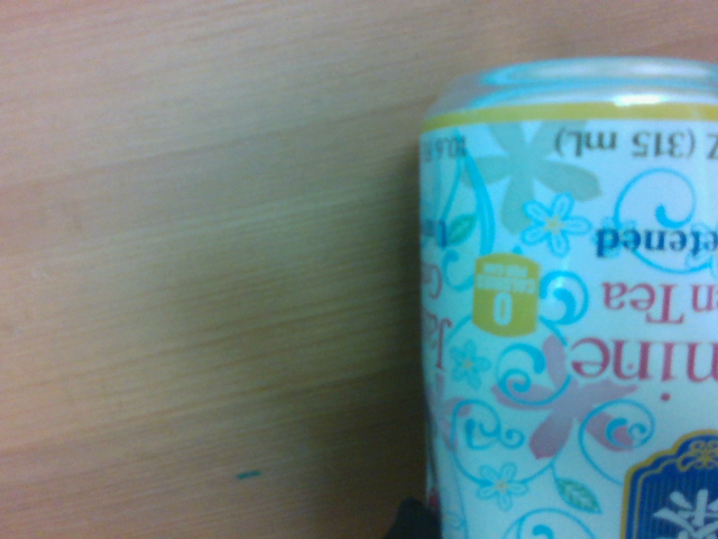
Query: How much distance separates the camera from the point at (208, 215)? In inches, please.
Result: Roughly 5 in
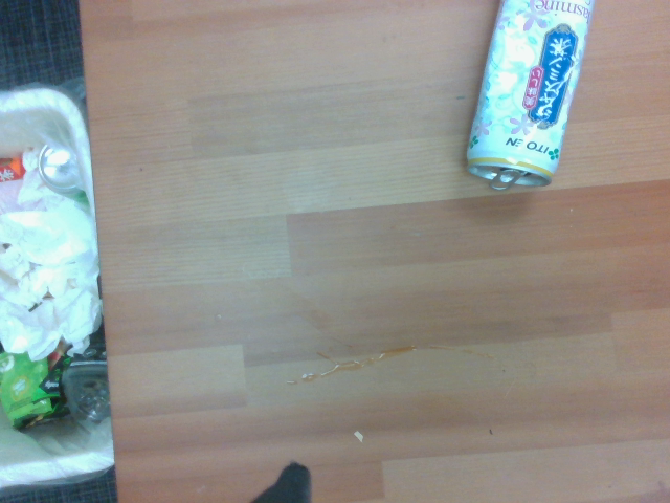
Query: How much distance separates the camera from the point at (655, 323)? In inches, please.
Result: Roughly 17 in
